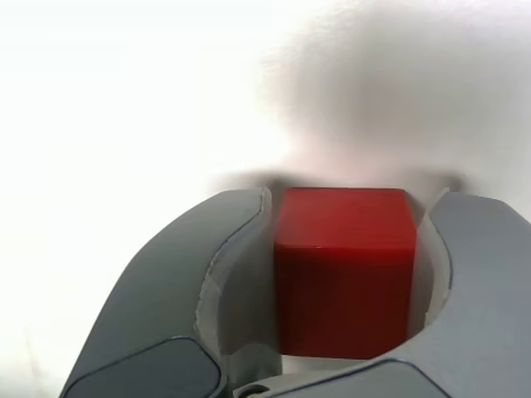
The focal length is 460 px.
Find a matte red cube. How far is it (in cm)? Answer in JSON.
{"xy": [345, 244], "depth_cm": 12.0}
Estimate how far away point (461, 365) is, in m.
0.062
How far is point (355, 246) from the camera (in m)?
0.120
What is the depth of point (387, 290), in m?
0.123
